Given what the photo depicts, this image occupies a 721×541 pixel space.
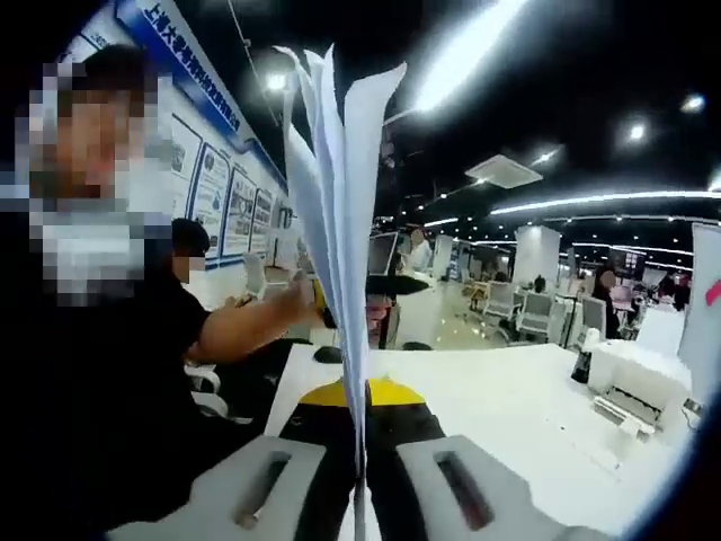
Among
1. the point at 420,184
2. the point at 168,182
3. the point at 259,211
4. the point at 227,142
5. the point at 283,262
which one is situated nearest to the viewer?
the point at 420,184

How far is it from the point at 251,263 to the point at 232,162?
1303 millimetres

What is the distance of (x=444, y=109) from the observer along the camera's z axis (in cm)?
214.5

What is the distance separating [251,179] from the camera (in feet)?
10.02

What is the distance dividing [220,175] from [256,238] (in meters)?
1.54

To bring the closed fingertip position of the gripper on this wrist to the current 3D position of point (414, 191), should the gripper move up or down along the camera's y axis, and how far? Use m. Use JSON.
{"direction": "up", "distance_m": 0.350}

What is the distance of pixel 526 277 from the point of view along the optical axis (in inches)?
179.81

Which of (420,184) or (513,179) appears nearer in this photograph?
(420,184)

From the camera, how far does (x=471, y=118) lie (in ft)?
7.08

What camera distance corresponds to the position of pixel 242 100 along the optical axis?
2.08 m

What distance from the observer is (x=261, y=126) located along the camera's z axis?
2789 mm

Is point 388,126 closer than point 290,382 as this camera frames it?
No

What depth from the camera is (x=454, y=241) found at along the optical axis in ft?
16.30

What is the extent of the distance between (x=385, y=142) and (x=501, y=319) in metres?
3.35

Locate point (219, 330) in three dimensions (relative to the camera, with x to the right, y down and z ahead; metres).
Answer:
(-0.244, 0.097, 0.346)

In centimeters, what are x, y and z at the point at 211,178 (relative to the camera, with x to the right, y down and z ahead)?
(-158.7, -101.2, 199.4)

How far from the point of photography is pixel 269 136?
309.1cm

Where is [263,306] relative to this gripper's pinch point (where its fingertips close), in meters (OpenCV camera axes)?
(-0.174, -0.003, 0.239)

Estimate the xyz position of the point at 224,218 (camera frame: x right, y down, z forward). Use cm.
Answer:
(-164.9, -67.9, 246.8)

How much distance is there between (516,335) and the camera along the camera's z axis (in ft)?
9.38

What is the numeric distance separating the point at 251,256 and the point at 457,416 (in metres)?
2.77

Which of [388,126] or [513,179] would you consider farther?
[513,179]

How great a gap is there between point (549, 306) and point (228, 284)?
413.0 centimetres

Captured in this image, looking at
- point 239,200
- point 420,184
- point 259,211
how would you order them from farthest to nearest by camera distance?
point 259,211 → point 239,200 → point 420,184

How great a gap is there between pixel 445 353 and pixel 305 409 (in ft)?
2.57

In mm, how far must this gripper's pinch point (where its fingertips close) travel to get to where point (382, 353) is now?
636

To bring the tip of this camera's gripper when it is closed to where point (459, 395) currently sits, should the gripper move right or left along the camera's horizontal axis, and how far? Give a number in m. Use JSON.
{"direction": "right", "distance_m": 0.229}
